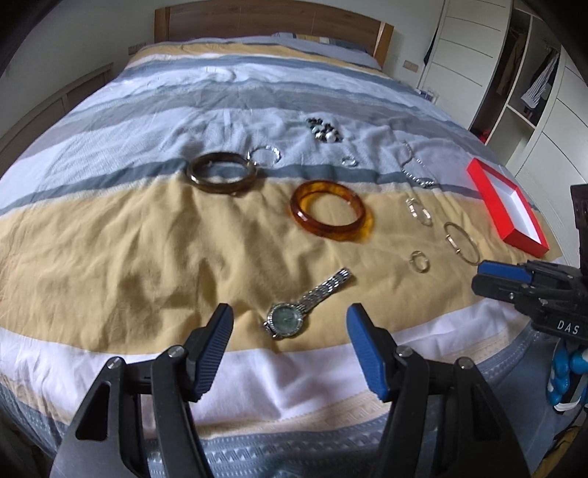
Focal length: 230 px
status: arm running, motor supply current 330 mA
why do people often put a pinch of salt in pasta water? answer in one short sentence it seasons the pasta while it cooks.
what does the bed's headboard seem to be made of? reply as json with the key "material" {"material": "wood"}
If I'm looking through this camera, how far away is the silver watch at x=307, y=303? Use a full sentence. Seen from the camera, the silver watch at x=307, y=303 lies at a depth of 15.8 cm.
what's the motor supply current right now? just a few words 330 mA
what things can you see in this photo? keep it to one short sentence a watch, several bangles and bracelets, a red and white box or tray, a striped bedspread, a wardrobe and some gripper fingers.
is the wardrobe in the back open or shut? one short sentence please the wardrobe is partly open, with some clothes showing inside.
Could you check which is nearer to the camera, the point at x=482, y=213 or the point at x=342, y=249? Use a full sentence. Between the point at x=482, y=213 and the point at x=342, y=249, the lens is nearest to the point at x=342, y=249.
